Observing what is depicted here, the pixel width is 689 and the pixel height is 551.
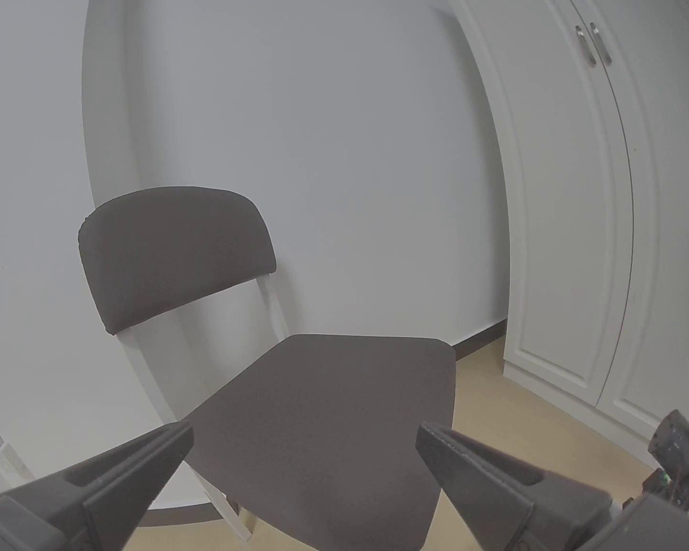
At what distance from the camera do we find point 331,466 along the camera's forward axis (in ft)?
0.70

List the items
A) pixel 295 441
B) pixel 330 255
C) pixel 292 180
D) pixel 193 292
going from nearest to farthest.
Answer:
1. pixel 295 441
2. pixel 193 292
3. pixel 292 180
4. pixel 330 255

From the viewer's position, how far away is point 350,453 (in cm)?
23.0

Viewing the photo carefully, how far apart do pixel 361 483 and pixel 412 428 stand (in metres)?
0.09

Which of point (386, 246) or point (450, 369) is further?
point (386, 246)

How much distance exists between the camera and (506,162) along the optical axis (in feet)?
2.35

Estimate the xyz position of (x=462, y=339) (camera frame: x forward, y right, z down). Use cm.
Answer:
(106.1, 53.8, 27.5)

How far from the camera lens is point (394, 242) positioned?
33.20 inches

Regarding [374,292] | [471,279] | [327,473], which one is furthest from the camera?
[471,279]

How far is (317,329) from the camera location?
772 mm

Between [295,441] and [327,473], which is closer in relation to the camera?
[327,473]

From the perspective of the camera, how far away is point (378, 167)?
784mm

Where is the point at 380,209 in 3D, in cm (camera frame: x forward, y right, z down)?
(80.6, 11.8, -21.4)

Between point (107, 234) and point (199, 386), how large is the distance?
20.76 inches

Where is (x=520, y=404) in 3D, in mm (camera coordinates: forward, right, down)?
(731, 651, 432)

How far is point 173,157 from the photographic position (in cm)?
54.6

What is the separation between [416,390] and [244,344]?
542mm

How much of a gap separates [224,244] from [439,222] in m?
0.76

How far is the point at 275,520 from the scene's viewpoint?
0.547 ft

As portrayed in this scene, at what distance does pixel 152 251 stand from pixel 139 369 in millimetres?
181

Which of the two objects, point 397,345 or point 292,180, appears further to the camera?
point 292,180

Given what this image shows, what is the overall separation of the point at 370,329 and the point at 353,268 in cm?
22.7

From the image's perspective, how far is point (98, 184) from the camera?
297 millimetres
